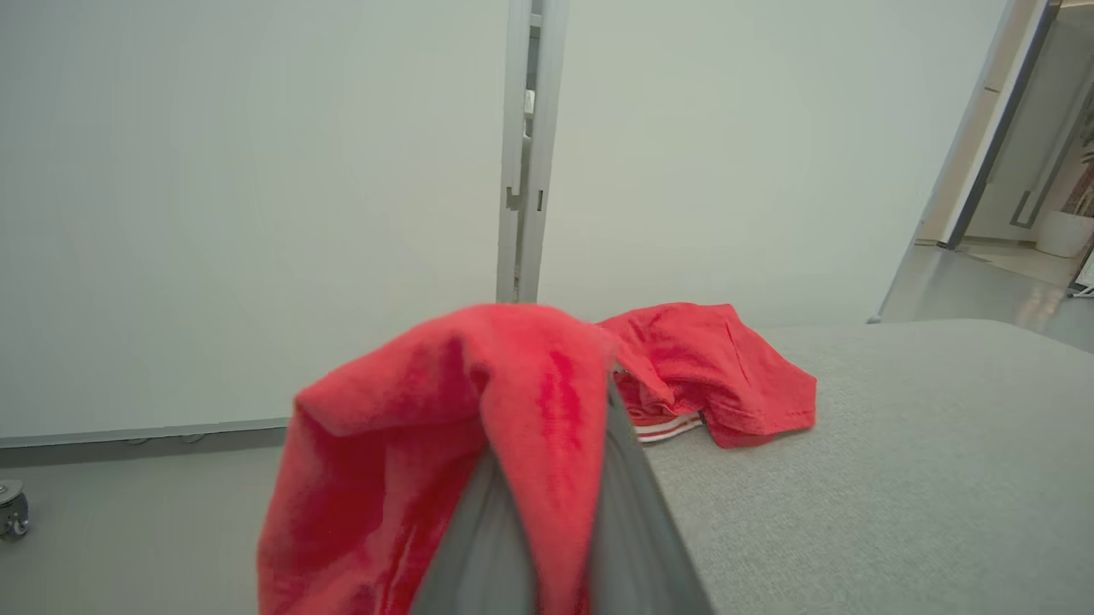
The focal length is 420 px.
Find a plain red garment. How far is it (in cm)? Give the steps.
Location: (704, 368)
Opposite edges: (708, 306), (708, 427)
Size in the image = 427 - 306 = 121 px
Real size ~ 11.6 cm
Depth = focal length * real size / size in the image = 420 * 11.6 / 121 = 40.3 cm
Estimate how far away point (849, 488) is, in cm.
33.2
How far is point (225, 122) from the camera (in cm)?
54.5
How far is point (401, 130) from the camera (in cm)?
61.3
